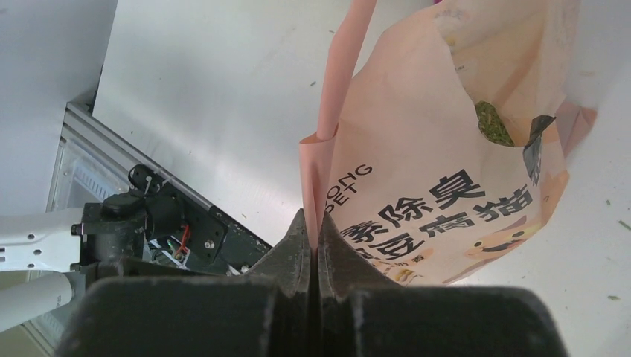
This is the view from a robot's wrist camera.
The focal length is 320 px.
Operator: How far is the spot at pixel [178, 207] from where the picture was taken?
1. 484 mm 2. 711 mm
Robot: 1
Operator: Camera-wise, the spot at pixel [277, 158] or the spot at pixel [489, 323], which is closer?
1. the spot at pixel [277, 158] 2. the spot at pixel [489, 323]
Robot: 2
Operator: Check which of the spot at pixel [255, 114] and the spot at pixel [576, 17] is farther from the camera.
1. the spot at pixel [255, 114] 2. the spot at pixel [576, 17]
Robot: 1
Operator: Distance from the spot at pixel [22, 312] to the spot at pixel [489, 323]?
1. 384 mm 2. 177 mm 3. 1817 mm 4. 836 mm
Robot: 4
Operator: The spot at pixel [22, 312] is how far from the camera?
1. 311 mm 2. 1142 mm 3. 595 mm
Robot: 3
